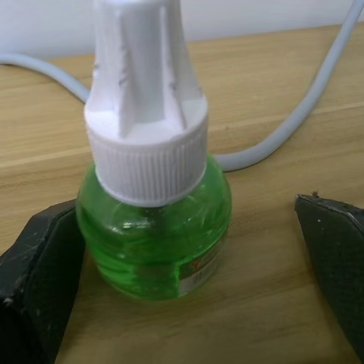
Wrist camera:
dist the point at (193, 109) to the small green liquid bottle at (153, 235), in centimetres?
2.8
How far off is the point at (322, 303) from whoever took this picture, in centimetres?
8.9
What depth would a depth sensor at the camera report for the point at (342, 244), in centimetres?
7.5
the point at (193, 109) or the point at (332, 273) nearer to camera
point at (193, 109)
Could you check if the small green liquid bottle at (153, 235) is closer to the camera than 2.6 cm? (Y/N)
N
